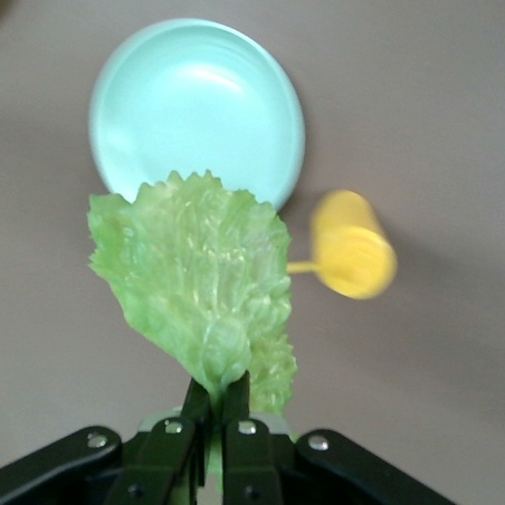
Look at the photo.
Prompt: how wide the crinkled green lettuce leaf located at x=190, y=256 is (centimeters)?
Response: 6.6 centimeters

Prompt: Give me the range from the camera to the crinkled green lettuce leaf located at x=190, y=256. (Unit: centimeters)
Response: 16.3 centimeters

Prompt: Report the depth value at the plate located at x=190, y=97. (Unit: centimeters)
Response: 40.5 centimeters

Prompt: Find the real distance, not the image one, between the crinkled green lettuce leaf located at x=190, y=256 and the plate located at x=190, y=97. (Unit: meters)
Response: 0.281 meters

